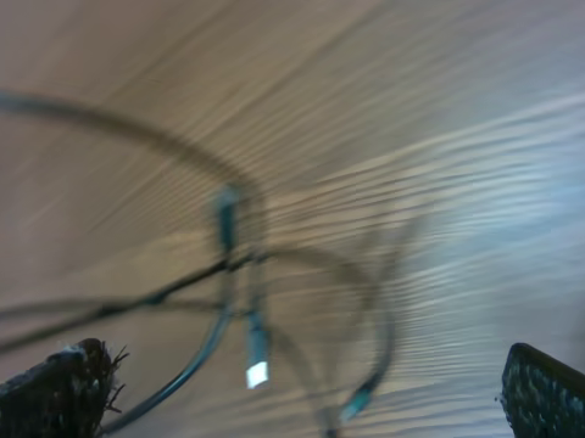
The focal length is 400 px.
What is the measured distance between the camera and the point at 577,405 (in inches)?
2.64

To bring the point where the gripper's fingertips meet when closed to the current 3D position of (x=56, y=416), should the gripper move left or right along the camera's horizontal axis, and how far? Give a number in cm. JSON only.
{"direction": "left", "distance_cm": 4.8}

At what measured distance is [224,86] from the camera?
40.0 centimetres

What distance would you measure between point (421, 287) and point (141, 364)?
1.115 feet

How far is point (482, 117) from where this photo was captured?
0.829 feet

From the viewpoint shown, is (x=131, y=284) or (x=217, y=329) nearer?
(x=217, y=329)

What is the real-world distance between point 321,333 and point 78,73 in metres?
0.521

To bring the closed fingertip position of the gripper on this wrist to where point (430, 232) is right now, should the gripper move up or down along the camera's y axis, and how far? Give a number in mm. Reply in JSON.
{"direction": "up", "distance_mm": 25}

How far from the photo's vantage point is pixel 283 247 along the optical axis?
13.60 inches

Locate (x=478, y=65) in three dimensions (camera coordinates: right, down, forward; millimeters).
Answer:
(124, -103, 256)

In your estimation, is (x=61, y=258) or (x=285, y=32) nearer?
(x=285, y=32)

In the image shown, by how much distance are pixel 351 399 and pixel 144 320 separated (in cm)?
26.6

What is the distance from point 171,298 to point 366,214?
24.4 centimetres

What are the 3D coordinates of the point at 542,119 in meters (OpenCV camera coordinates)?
(0.153, -0.061, 0.232)

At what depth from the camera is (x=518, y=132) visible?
23.9cm

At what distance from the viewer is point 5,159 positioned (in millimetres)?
728

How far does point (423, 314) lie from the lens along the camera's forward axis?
27.0 centimetres

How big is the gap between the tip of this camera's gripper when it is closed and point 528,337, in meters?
0.197

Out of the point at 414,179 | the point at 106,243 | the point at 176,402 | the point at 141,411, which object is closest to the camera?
the point at 414,179

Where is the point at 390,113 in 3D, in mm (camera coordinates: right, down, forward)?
(73, -79, 292)

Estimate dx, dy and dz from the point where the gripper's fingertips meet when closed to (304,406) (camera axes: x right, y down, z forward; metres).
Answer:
(0.005, 0.120, 0.230)

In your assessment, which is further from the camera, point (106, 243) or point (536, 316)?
point (106, 243)

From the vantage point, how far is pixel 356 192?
0.305 m

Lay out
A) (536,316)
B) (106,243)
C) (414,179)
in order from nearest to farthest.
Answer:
(536,316), (414,179), (106,243)

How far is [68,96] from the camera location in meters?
0.598

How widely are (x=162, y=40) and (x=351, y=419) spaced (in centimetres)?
44.3

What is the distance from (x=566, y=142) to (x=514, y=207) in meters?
0.047
